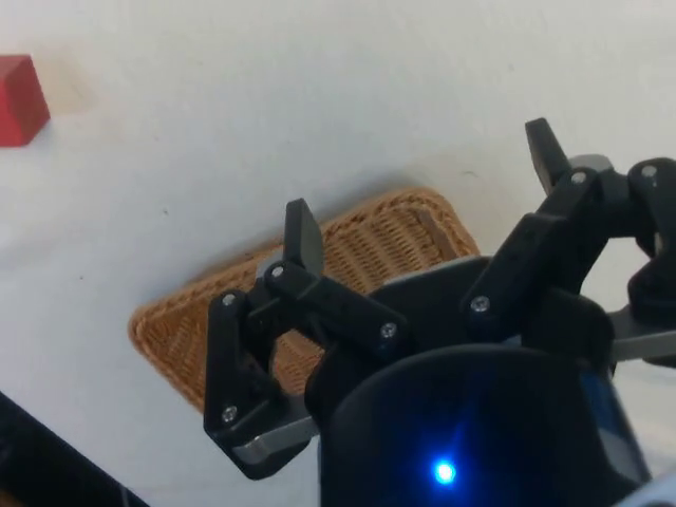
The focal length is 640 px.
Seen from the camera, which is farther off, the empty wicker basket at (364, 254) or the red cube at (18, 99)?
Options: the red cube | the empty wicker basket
the empty wicker basket
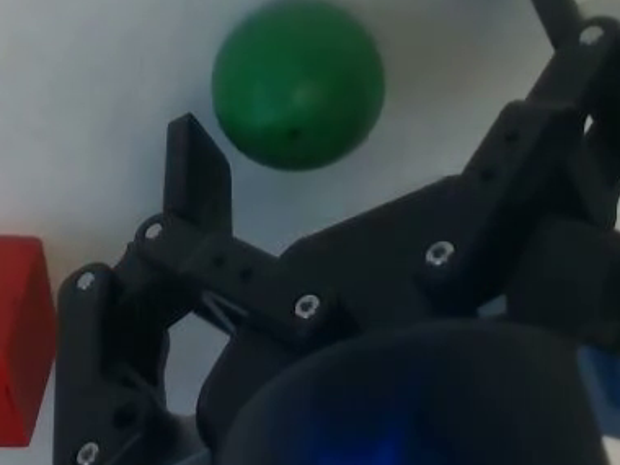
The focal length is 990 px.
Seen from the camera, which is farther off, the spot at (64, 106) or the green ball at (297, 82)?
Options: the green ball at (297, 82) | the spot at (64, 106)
the spot at (64, 106)
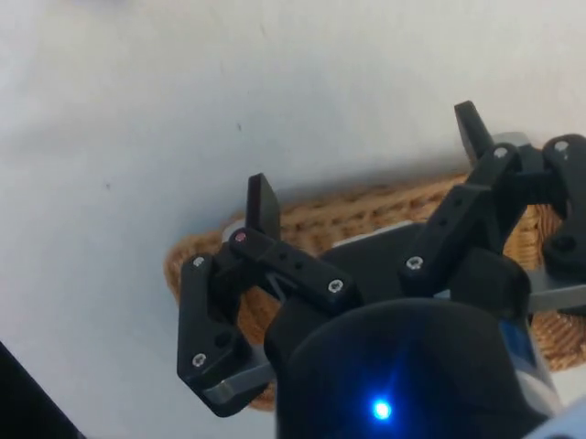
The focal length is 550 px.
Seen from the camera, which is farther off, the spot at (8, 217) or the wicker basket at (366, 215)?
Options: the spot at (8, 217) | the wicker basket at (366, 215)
the spot at (8, 217)
